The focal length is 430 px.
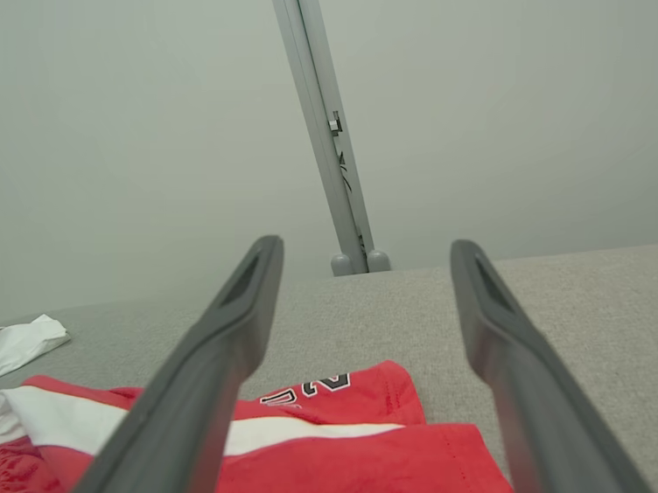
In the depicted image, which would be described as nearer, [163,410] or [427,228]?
[163,410]

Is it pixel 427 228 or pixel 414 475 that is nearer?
pixel 414 475

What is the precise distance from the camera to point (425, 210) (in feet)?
2.338

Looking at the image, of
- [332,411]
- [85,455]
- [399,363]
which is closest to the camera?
[85,455]

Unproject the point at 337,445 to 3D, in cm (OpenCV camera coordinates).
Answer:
(0.5, 10.1, 22.1)

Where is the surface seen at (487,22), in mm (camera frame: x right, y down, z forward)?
(220, -312, 559)

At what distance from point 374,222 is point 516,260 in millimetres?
339

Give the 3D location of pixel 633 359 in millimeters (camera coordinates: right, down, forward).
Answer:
(199, 75, 261)

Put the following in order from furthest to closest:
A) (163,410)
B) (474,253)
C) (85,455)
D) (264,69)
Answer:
(264,69)
(85,455)
(474,253)
(163,410)

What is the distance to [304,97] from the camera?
2.238ft

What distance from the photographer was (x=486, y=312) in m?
0.080

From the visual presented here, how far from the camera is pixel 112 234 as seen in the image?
91.6cm

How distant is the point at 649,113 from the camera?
1.801ft

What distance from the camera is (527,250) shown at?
69.3 cm

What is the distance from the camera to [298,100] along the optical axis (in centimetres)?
68.6

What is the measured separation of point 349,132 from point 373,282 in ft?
1.066

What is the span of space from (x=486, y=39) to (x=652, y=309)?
43.7cm

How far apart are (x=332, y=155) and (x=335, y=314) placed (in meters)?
0.382

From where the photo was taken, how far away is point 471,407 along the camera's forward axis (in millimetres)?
263

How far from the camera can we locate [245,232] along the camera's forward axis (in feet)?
2.714

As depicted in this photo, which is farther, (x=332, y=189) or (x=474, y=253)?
(x=332, y=189)

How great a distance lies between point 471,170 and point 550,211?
5.76 inches

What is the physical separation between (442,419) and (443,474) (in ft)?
0.222
